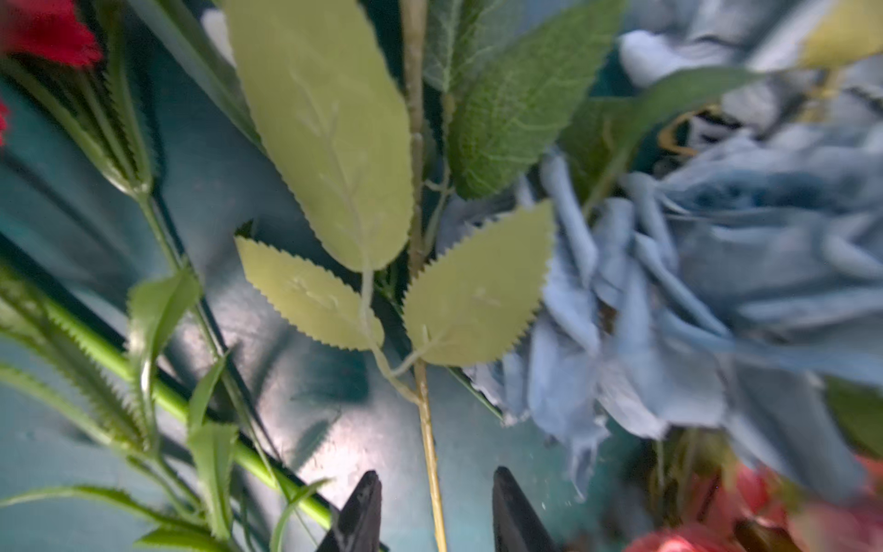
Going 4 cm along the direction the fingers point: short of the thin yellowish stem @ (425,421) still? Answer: no
